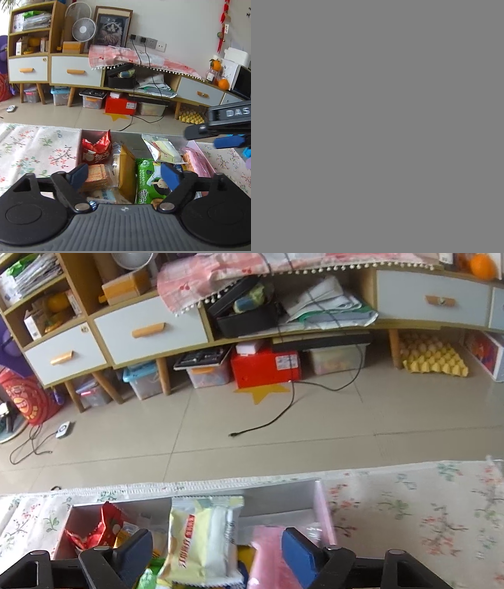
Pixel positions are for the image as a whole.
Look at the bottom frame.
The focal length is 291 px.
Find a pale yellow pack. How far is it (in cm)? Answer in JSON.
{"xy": [205, 545], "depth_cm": 21.2}
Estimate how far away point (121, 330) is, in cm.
87.5
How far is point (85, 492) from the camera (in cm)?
35.7
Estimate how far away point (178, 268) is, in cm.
76.6
